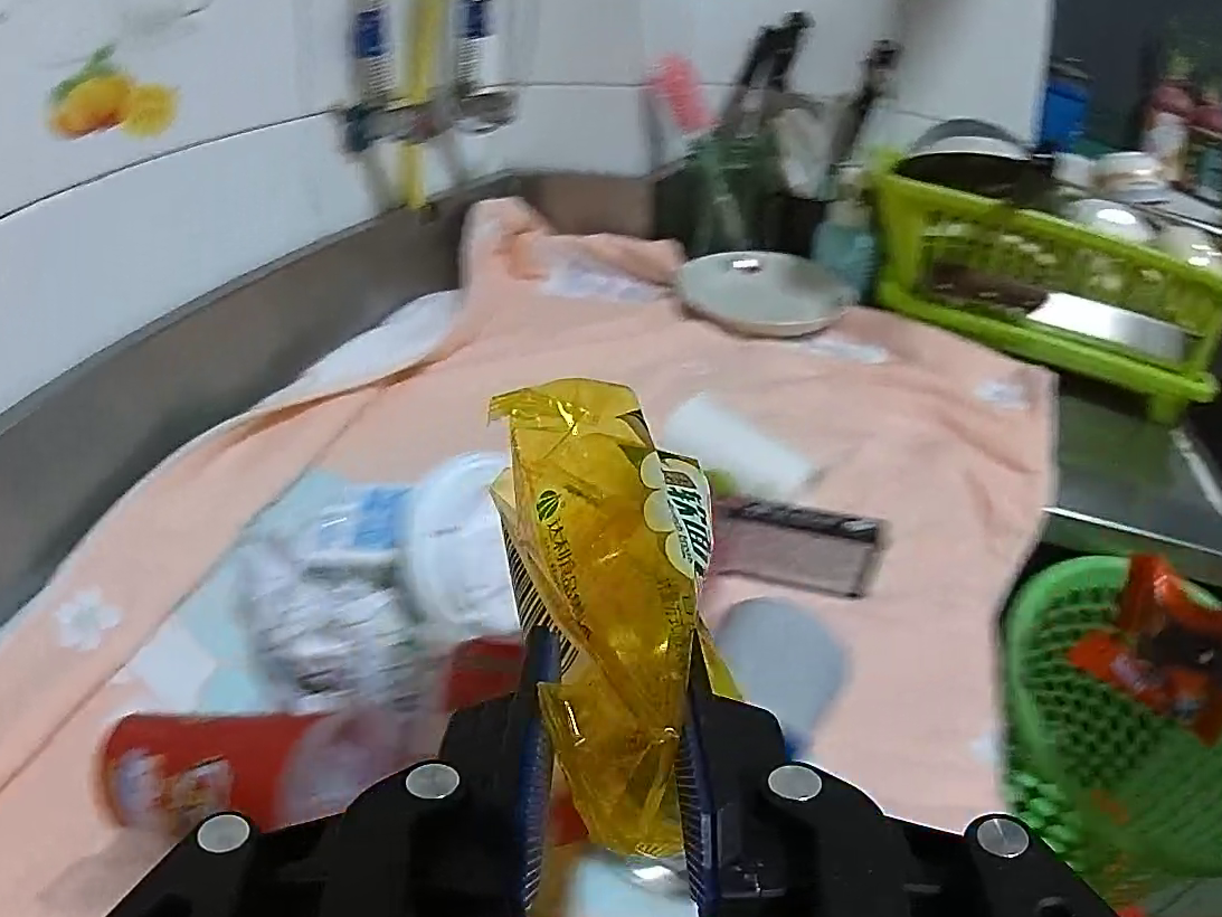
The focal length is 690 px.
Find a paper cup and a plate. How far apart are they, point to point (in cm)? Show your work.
Paper cup: at (738, 450), depth ≈ 37.6 cm
Plate: at (765, 289), depth ≈ 71.3 cm
Gap in the image plane ≈ 20.9 cm
Depth gap = 71.3 - 37.6 = 33.7 cm
Total distance = √(gap in the image plane² + depth gap²) = √(20.9² + 33.7²) = 39.7 cm
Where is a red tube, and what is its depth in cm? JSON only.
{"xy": [196, 758], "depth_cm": 18.3}
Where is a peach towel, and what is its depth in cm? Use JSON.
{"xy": [889, 422], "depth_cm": 50.6}
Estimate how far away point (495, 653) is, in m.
0.24
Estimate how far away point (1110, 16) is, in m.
0.62
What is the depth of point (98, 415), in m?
0.33
